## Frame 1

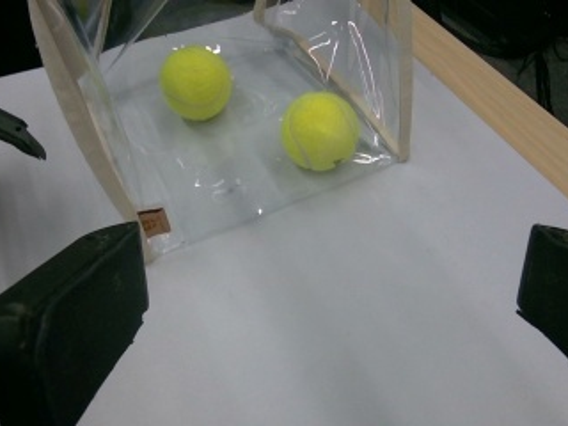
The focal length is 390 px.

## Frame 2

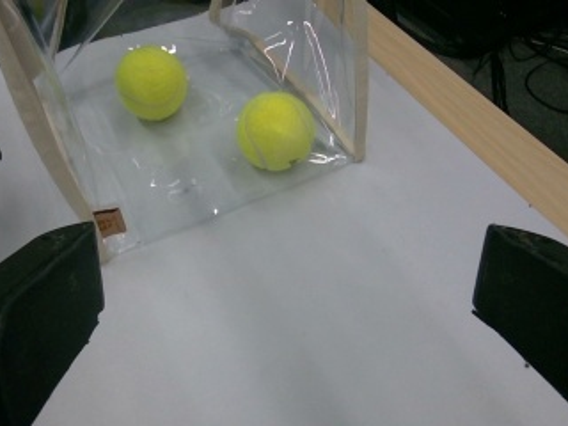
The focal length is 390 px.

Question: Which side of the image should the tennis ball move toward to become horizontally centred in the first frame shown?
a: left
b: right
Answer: b

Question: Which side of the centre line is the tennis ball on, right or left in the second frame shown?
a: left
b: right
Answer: a

